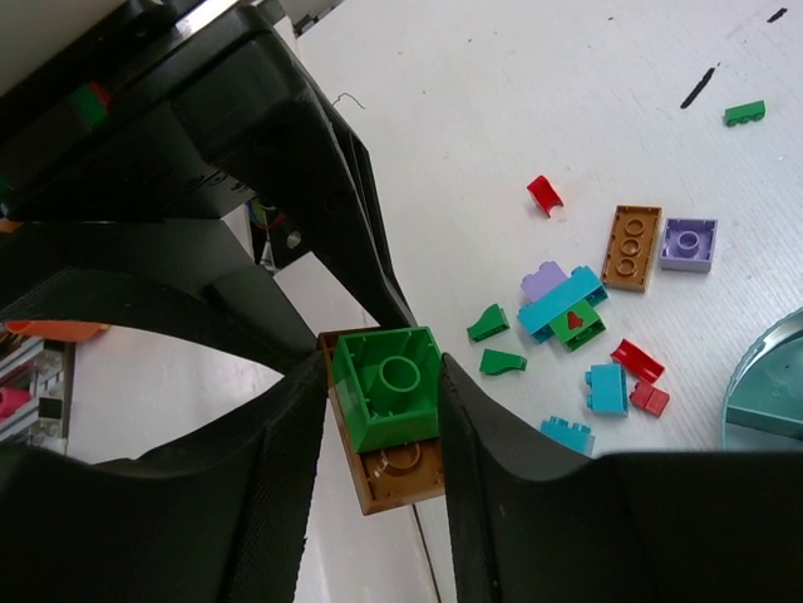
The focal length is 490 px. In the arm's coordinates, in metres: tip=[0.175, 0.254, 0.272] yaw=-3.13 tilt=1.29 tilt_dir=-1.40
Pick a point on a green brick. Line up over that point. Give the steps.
Green brick: at (389, 383)
Spot straight below the gripper: (390, 367)
Gap right in the picture: about -0.003 m
Gap up in the picture: about -0.004 m
Picture right, in the arm's axes = (cos(yaw), sin(yaw)) = (cos(-3.13), sin(-3.13)) = (-1.000, -0.012)
Picture up, in the arm's axes = (-sin(yaw), cos(yaw)) = (0.012, -1.000)
Move = gap right * picture right + gap up * picture up = -0.003 * (-1.000, -0.012) + (-0.004) * (0.012, -1.000) = (0.003, 0.004) m
Goal = tip + move = (0.175, 0.254) + (0.003, 0.004) = (0.178, 0.258) m
Length of the move = sqrt(0.003^2 + 0.004^2) = 0.005 m
Lined up to begin with (within 0.02 m)? 0.005 < 0.02, so yes
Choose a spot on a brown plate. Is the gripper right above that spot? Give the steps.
Brown plate: at (631, 245)
Spot straight below the gripper: (390, 367)
Gap right in the picture: about 0.070 m
Gap up in the picture: about 0.141 m
Picture right, in the arm's axes = (cos(yaw), sin(yaw)) = (cos(-3.13), sin(-3.13)) = (-1.000, -0.012)
Picture up, in the arm's axes = (-sin(yaw), cos(yaw)) = (0.012, -1.000)
Move = gap right * picture right + gap up * picture up = 0.070 * (-1.000, -0.012) + 0.141 * (0.012, -1.000) = (-0.068, -0.142) m
Goal = tip + move = (0.175, 0.254) + (-0.068, -0.142) = (0.107, 0.112) m
Length of the move = sqrt((-0.068)^2 + (-0.142)^2) = 0.157 m
Lined up (within 0.02 m)? 0.157 >= 0.02, so no
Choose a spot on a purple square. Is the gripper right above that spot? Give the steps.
Purple square: at (686, 243)
Spot straight below the gripper: (390, 367)
Gap right in the picture: about 0.106 m
Gap up in the picture: about 0.135 m
Picture right, in the arm's axes = (cos(yaw), sin(yaw)) = (cos(-3.13), sin(-3.13)) = (-1.000, -0.012)
Picture up, in the arm's axes = (-sin(yaw), cos(yaw)) = (0.012, -1.000)
Move = gap right * picture right + gap up * picture up = 0.106 * (-1.000, -0.012) + 0.135 * (0.012, -1.000) = (-0.104, -0.136) m
Goal = tip + move = (0.175, 0.254) + (-0.104, -0.136) = (0.071, 0.118) m
Length of the move = sqrt((-0.104)^2 + (-0.136)^2) = 0.171 m
Lined up (within 0.02 m)? 0.171 >= 0.02, so no
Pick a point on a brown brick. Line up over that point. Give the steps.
Brown brick: at (404, 471)
Spot straight below the gripper: (390, 367)
Gap right in the picture: about 0.001 m
Gap up in the picture: about -0.031 m
Picture right, in the arm's axes = (cos(yaw), sin(yaw)) = (cos(-3.13), sin(-3.13)) = (-1.000, -0.012)
Picture up, in the arm's axes = (-sin(yaw), cos(yaw)) = (0.012, -1.000)
Move = gap right * picture right + gap up * picture up = 0.001 * (-1.000, -0.012) + (-0.031) * (0.012, -1.000) = (-0.001, 0.031) m
Goal = tip + move = (0.175, 0.254) + (-0.001, 0.031) = (0.174, 0.285) m
Length of the move = sqrt((-0.001)^2 + 0.031^2) = 0.031 m
Lined up to begin with (within 0.02 m)? 0.031 >= 0.02, so no
